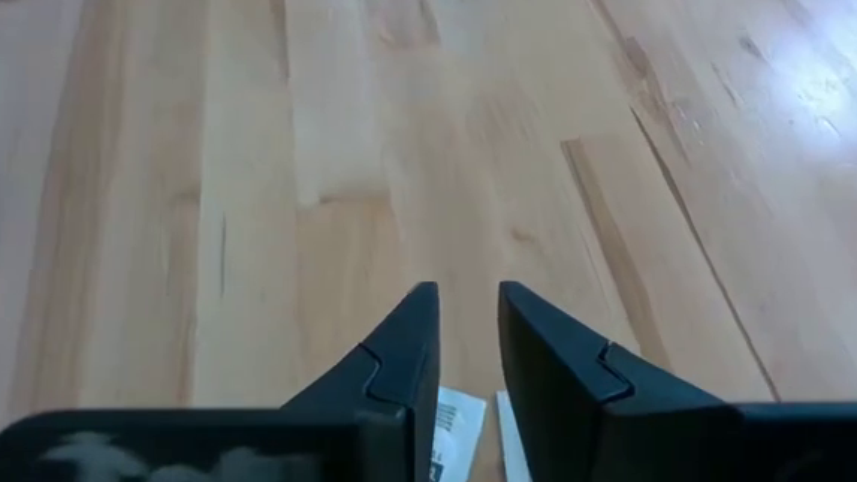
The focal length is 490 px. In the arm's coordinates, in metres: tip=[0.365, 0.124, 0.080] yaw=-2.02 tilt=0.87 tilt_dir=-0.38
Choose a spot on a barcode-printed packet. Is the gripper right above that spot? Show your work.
Barcode-printed packet: at (459, 415)
Spot straight below the gripper: (479, 387)
Offset right in the picture ~ -0.008 m
Offset up in the picture ~ -0.011 m
Picture right, in the arm's axes = (cos(yaw), sin(yaw)) = (cos(-2.02), sin(-2.02)) = (-0.434, -0.901)
Picture up, in the arm's axes = (-sin(yaw), cos(yaw)) = (0.901, -0.434)
Move = offset right * picture right + offset up * picture up = -0.008 * (-0.434, -0.901) + (-0.011) * (0.901, -0.434) = (-0.006, 0.012) m
Target = tip + move = (0.365, 0.124) + (-0.006, 0.012) = (0.359, 0.136) m
Length of the move = sqrt((-0.006)**2 + 0.012**2) = 0.013 m
Lined up (within 0.02 m)? 0.013 < 0.02, so yes
